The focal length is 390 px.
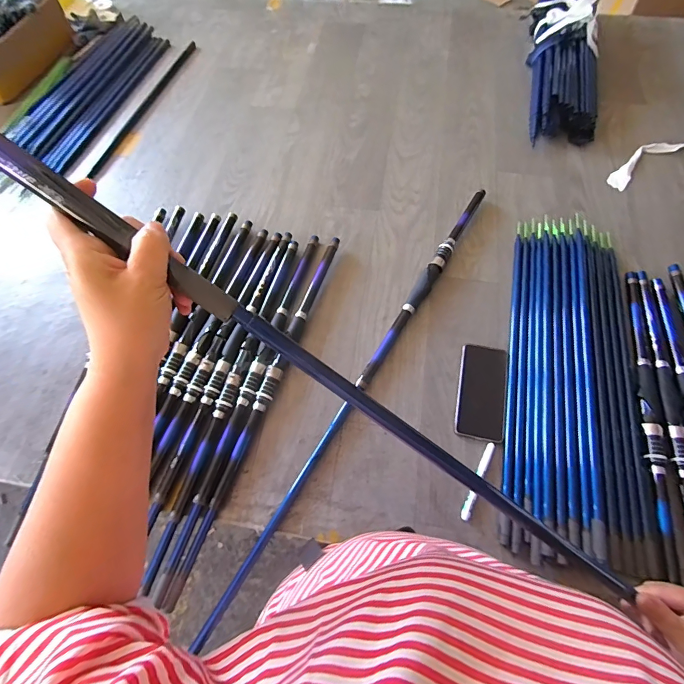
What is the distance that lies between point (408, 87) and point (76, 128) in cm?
85.1

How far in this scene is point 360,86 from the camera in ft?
3.31

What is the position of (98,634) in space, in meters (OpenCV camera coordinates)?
(-0.144, 0.173, 0.231)

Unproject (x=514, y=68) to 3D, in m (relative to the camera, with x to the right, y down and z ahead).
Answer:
(0.453, -0.720, 1.027)

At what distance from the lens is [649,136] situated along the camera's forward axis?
948 mm

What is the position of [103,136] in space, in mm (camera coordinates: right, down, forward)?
(-590, -507, 964)

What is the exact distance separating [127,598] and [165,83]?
4.052ft

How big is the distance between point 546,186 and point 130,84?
1.10 metres

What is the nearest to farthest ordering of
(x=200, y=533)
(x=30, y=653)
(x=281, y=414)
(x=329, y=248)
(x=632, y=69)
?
(x=30, y=653), (x=200, y=533), (x=281, y=414), (x=329, y=248), (x=632, y=69)

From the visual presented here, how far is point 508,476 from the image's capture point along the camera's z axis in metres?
0.58

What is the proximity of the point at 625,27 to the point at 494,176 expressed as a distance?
767mm

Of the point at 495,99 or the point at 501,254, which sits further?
the point at 495,99

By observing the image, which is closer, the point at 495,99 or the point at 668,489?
the point at 668,489

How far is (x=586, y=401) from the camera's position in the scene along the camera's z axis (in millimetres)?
607

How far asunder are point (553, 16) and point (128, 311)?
4.282 ft

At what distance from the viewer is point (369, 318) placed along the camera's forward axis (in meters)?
0.72

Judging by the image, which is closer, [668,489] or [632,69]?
[668,489]

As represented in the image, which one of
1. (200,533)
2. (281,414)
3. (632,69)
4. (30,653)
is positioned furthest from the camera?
(632,69)

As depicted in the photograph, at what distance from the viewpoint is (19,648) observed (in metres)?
0.23

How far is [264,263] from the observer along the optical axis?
741 mm

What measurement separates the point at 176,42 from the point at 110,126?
0.37 meters

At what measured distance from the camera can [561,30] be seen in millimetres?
987

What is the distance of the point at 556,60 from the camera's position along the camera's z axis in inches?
37.82
